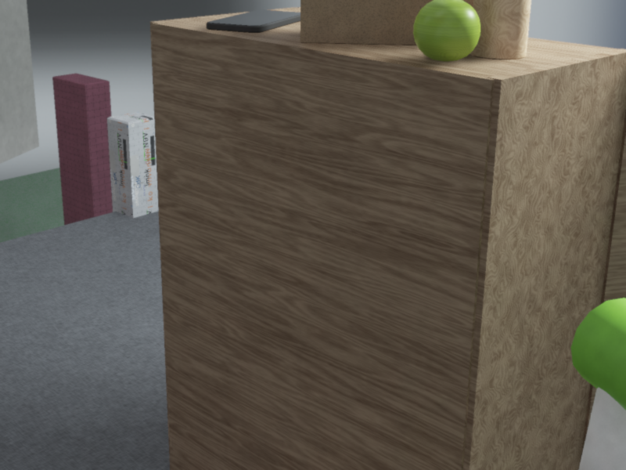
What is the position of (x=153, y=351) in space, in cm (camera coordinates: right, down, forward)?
(-29.3, 21.4, 173.3)

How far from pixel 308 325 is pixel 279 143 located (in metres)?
0.21

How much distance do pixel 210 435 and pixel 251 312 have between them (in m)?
0.23

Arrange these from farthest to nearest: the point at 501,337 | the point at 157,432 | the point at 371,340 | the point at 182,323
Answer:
1. the point at 157,432
2. the point at 182,323
3. the point at 371,340
4. the point at 501,337

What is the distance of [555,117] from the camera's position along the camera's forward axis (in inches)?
35.47

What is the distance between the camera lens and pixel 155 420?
1508mm

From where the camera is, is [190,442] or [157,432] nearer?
[190,442]

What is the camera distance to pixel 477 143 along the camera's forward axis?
84.7cm

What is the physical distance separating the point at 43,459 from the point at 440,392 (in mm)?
716

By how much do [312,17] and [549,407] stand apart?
0.50 meters

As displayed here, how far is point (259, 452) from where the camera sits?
119.4 cm

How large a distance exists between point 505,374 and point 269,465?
0.37m

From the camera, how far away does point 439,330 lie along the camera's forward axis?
93.2 cm

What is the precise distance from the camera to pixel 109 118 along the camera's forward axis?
2406 mm

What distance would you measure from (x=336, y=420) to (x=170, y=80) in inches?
17.75

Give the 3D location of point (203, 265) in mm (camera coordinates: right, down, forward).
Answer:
(-137, 39, 1183)

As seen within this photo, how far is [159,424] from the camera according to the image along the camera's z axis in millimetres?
1494

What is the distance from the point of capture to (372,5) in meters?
0.99

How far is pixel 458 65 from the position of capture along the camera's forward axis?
887mm

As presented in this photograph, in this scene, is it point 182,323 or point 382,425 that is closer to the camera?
point 382,425

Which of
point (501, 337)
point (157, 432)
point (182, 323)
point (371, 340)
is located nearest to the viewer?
point (501, 337)

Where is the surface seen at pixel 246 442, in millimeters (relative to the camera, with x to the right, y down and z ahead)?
(-85, 266, 1208)

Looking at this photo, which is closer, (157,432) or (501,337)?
(501,337)
